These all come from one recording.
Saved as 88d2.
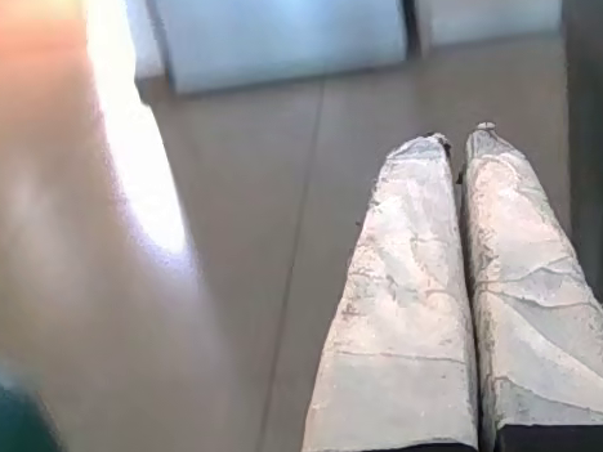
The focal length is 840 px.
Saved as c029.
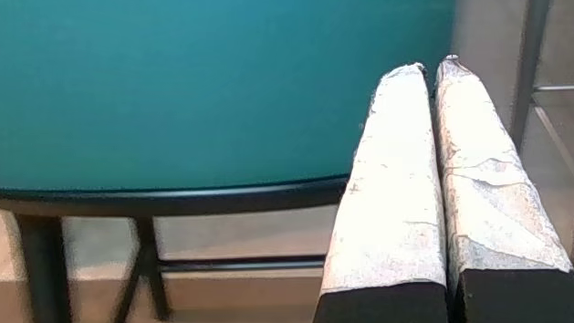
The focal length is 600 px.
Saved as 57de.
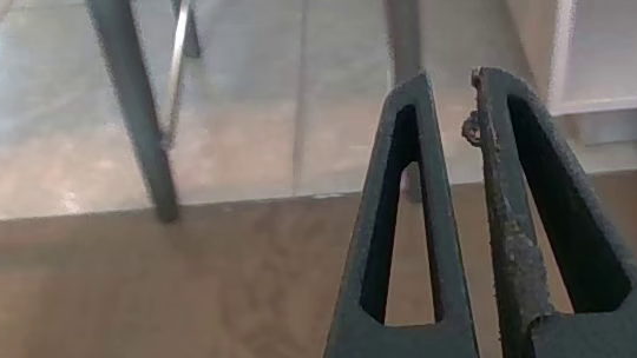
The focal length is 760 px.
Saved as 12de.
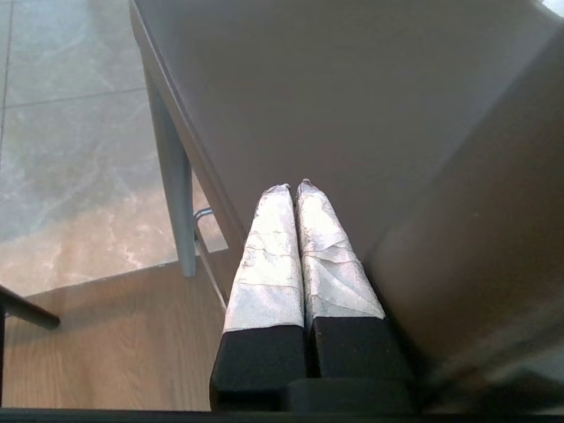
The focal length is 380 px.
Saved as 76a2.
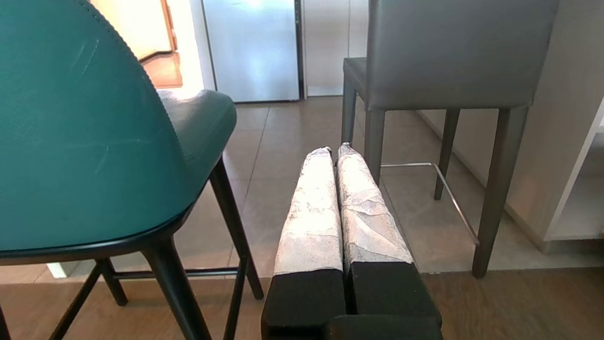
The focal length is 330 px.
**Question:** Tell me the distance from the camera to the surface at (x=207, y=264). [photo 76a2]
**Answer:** 1.10 metres.

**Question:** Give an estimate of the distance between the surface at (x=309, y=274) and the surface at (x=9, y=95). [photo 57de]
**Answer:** 0.68 metres.

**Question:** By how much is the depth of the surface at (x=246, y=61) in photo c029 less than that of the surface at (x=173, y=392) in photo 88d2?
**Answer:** 0.93 metres.

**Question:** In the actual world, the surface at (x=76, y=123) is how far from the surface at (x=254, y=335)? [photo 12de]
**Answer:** 1.18 metres.

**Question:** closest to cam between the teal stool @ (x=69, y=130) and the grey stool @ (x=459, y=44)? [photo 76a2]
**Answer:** The teal stool.

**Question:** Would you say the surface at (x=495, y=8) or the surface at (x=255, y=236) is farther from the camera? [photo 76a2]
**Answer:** The surface at (x=255, y=236).

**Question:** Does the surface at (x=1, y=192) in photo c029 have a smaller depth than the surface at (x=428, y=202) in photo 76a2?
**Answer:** Yes.

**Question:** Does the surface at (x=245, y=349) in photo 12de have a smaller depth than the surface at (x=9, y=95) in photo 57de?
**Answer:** Yes.

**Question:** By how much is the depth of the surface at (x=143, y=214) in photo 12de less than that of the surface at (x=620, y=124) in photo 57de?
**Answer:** 0.17 metres.

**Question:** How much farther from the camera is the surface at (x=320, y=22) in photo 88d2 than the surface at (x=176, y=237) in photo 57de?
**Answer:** 0.97 metres.

